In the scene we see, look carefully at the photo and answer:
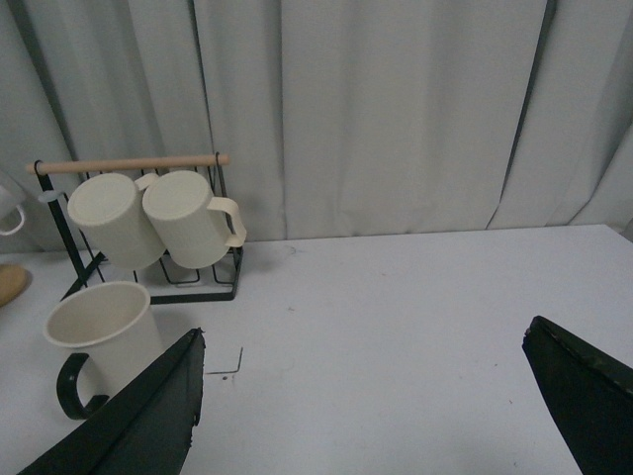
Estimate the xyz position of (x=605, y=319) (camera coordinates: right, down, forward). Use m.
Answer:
(0.354, 0.094, 0.479)

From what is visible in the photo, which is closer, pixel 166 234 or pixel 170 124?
pixel 166 234

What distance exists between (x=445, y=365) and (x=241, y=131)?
38.3cm

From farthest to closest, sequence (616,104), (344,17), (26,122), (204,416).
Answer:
(616,104) > (26,122) > (344,17) > (204,416)

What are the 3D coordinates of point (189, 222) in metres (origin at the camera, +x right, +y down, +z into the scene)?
(-0.137, -0.022, 0.423)

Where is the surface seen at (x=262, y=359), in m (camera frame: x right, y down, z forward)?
(-0.060, 0.130, 0.435)

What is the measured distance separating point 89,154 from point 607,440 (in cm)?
61.8

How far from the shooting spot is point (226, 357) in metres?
0.44

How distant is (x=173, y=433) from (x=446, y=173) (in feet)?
1.87

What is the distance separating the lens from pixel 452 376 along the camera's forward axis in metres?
0.41

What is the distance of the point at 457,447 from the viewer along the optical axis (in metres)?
0.34

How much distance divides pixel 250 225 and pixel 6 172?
0.34 m

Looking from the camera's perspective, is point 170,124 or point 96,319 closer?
point 96,319

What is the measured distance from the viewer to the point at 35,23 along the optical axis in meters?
0.46

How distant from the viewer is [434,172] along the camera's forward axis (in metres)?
0.59

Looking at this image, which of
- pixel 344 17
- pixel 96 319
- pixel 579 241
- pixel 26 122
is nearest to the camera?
pixel 96 319

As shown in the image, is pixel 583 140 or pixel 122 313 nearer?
pixel 122 313

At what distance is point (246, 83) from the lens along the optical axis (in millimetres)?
493

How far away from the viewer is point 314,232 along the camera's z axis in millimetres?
646

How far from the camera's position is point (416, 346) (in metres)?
0.45

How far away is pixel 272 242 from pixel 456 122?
33.1cm

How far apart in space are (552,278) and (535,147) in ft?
0.61

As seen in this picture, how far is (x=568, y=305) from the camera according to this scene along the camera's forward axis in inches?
19.81
